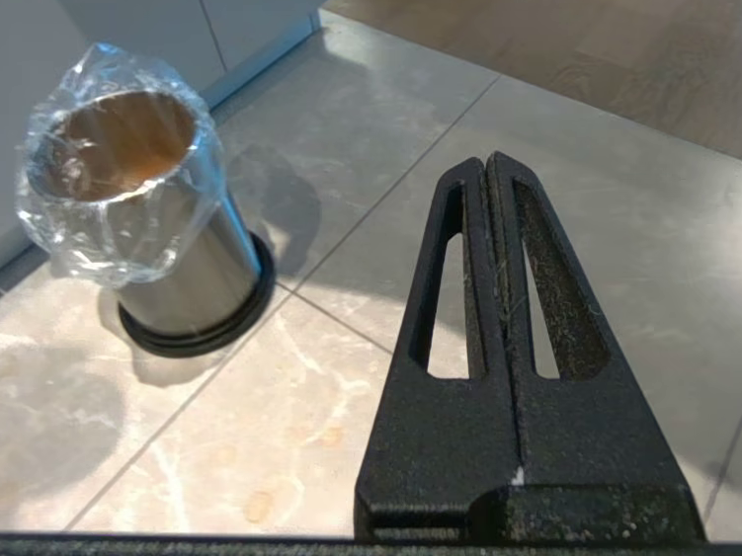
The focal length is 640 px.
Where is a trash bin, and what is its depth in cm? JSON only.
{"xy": [127, 211], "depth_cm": 66.3}
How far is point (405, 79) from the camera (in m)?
1.215
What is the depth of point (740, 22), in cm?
129.4
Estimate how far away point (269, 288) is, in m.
0.915
